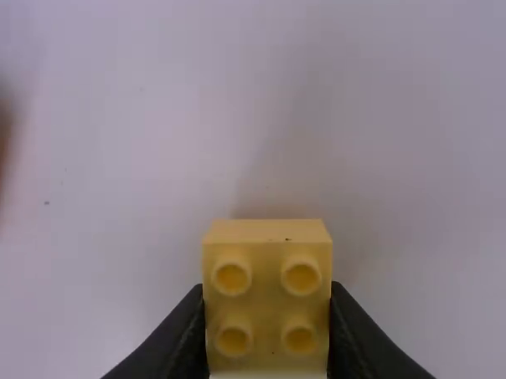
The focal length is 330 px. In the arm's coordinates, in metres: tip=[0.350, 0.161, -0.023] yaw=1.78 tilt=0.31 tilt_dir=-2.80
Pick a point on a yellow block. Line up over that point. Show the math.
Yellow block: pixel (267, 313)
Spot straight below the gripper: (269, 302)
Gap right in the image ~ 0.000 m
Gap up in the image ~ 0.004 m
Image right, in the arm's axes = (cos(yaw), sin(yaw)) = (cos(1.78), sin(1.78)) = (-0.208, 0.978)
Image up, in the arm's axes = (-sin(yaw), cos(yaw)) = (-0.978, -0.208)
Move = gap right * image right + gap up * image up = 0.000 * (-0.208, 0.978) + 0.004 * (-0.978, -0.208) = (-0.004, -0.001) m
Target = tip + move = (0.350, 0.161) + (-0.004, -0.001) = (0.346, 0.160) m
Distance to move = sqrt((-0.004)**2 + (-0.001)**2) = 0.004 m
Lined up before the move (within 0.02 m)? 0.004 < 0.02, so yes
